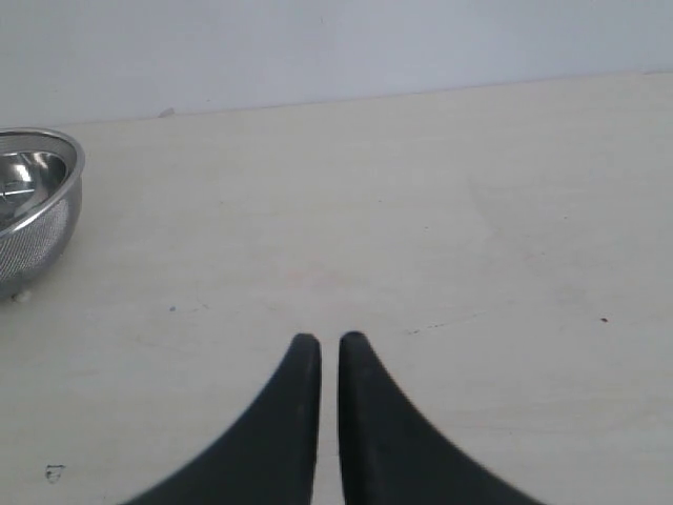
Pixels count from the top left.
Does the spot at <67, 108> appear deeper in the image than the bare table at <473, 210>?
yes

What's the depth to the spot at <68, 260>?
About 45.0 centimetres.

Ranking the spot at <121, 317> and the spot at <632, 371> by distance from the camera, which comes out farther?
My answer is the spot at <121, 317>.

